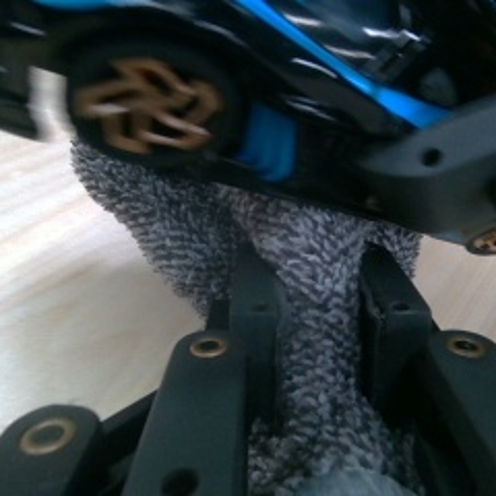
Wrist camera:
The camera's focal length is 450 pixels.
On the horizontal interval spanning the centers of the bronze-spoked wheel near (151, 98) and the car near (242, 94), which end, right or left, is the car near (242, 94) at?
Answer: right
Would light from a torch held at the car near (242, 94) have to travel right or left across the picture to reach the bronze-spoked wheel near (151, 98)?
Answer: left
